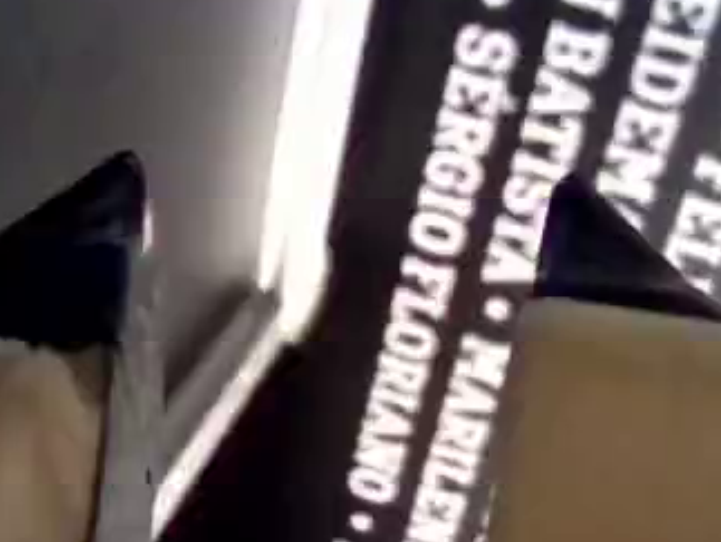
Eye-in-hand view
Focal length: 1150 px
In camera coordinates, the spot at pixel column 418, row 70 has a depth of 61.0 cm.
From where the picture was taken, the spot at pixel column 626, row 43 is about 57.2 cm away.
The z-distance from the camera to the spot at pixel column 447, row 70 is 60.5 cm.
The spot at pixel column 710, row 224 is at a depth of 60.1 cm.
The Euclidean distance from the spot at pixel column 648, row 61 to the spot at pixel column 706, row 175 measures 6.7 cm.
